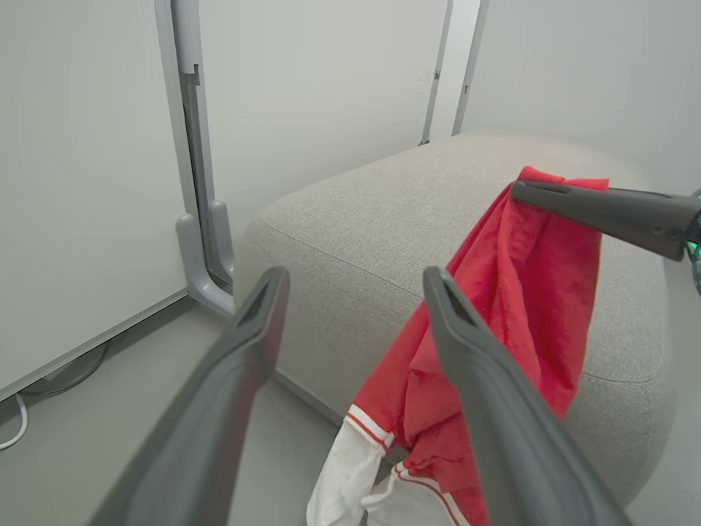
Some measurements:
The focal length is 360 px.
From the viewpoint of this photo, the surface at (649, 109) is 1.001 m away.
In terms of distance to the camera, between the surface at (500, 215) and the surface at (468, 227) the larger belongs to the surface at (468, 227).
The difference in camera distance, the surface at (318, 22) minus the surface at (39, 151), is 0.311 m.
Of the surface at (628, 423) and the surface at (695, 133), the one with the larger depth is the surface at (695, 133).
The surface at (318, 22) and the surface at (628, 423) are 0.892 m apart.
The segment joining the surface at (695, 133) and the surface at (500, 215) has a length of 1.261 m.
